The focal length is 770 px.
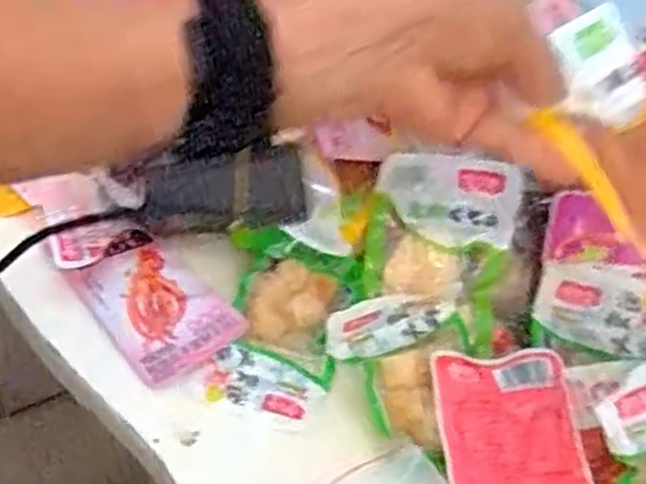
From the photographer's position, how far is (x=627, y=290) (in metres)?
0.501

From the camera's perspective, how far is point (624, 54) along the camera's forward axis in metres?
0.426

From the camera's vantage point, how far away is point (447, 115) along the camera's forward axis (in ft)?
1.225

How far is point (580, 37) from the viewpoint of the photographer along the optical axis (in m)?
0.418

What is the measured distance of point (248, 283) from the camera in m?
0.502

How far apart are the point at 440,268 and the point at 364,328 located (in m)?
0.067

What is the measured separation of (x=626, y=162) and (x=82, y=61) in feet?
0.820

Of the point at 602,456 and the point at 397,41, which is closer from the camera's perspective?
the point at 397,41

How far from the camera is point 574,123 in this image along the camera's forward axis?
1.267 ft

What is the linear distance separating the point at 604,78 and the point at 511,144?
6.1cm

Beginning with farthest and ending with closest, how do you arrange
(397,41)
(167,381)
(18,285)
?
(18,285) > (167,381) > (397,41)

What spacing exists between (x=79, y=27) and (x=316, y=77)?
101 mm

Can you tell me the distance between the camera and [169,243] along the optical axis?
521 mm

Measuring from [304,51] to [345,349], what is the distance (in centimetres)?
19.9

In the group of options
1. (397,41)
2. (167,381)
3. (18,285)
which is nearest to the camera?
(397,41)

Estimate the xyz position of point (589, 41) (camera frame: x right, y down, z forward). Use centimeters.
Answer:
(12.2, -9.4, 42.1)

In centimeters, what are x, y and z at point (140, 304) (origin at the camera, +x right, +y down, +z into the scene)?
(-11.6, 3.9, 47.6)

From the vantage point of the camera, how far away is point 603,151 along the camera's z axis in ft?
1.282

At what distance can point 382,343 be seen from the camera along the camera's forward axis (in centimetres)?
47.9

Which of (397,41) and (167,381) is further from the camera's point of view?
(167,381)

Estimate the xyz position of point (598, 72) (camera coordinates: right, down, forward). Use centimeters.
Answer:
(12.6, -7.9, 41.7)
